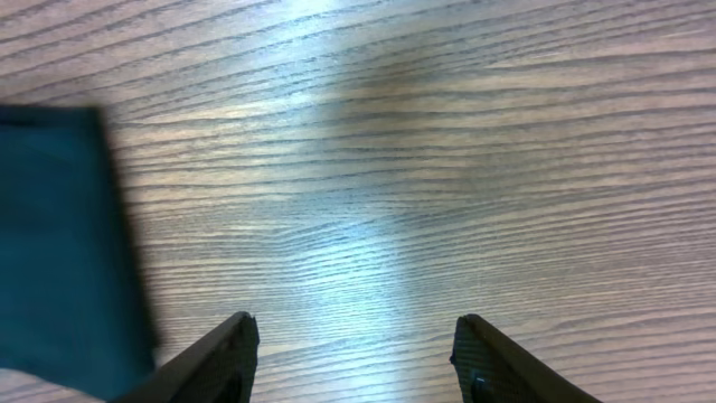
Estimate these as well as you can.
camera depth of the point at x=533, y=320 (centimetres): 23.4
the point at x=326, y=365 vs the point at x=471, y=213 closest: point at x=471, y=213
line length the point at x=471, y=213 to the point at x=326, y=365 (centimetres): 15.0
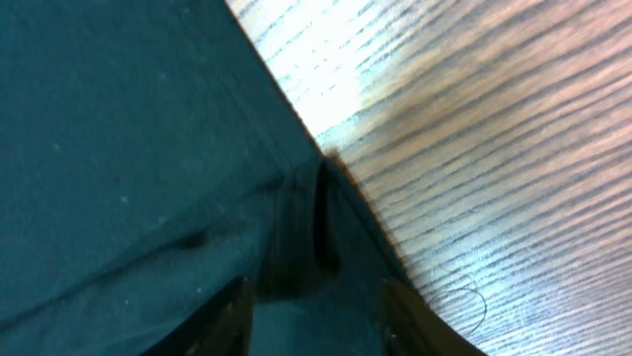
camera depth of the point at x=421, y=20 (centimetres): 11.7
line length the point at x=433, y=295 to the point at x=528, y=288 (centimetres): 3.9
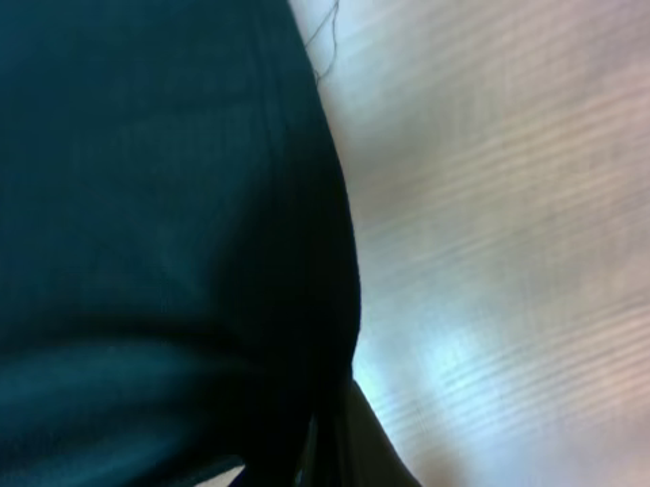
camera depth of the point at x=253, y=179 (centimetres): 29.2
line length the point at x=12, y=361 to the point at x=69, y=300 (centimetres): 5.2
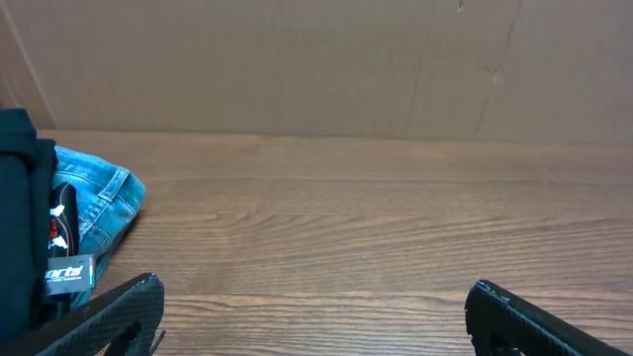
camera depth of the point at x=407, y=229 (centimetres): 38.9
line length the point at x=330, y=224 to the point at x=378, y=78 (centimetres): 31.1
